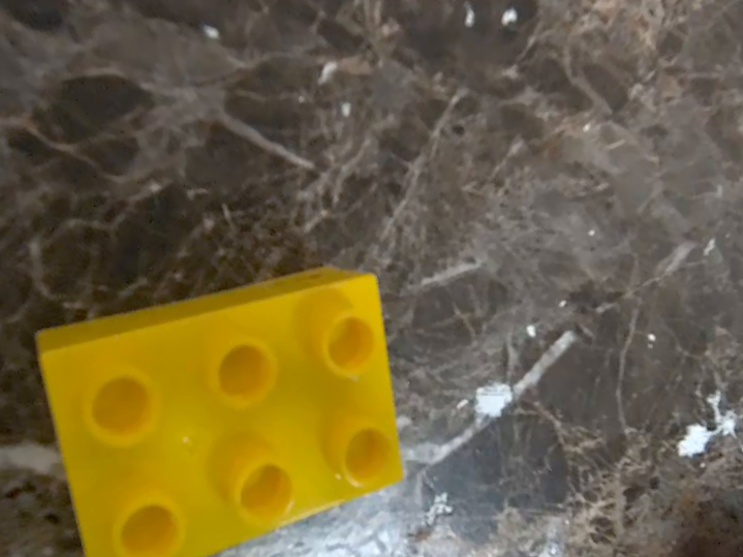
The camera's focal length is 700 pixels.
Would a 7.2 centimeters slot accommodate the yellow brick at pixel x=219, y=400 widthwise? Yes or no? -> Yes
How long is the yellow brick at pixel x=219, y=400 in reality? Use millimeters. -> 47 millimeters
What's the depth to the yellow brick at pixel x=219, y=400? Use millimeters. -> 95 millimeters
